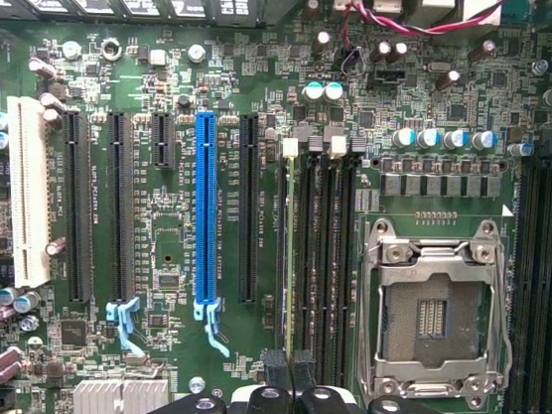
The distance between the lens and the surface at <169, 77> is 19cm.
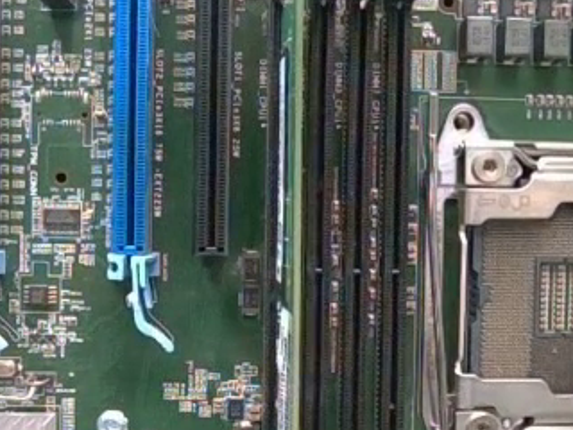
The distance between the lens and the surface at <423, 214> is 19cm.
